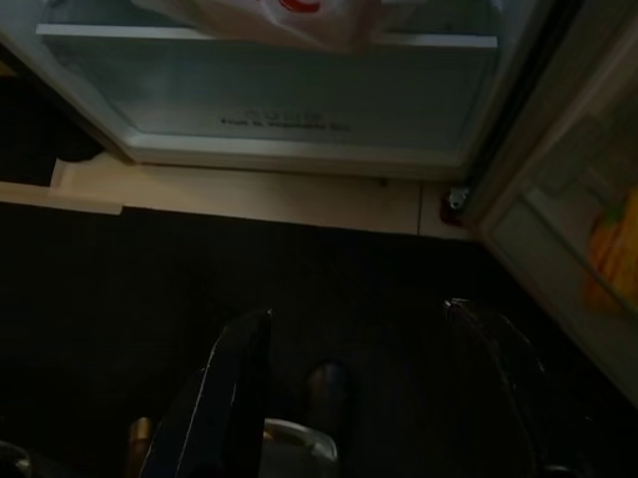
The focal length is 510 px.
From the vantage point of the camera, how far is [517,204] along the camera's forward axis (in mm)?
431

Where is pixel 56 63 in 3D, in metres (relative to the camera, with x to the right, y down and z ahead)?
(-0.287, -0.193, 0.538)

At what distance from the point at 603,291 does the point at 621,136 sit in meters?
0.100

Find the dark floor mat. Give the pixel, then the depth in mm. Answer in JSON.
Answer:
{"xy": [103, 288], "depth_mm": 747}

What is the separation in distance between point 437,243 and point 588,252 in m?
0.361

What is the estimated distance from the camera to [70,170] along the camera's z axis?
0.799m

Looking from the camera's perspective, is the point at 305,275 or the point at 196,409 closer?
the point at 196,409

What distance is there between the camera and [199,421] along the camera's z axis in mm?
73

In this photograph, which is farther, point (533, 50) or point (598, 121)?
point (533, 50)

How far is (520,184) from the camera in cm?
47.6

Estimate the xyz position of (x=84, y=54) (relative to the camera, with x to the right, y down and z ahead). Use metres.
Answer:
(-0.246, -0.193, 0.514)

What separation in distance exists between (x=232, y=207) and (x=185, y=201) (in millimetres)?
76

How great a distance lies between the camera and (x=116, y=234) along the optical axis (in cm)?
76.5

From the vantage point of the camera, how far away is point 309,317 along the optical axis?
0.706 m

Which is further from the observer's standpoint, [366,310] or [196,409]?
[366,310]

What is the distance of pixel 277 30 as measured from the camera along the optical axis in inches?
15.76

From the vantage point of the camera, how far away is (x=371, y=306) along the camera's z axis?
701 millimetres

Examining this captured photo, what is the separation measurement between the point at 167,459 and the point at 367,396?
634 millimetres
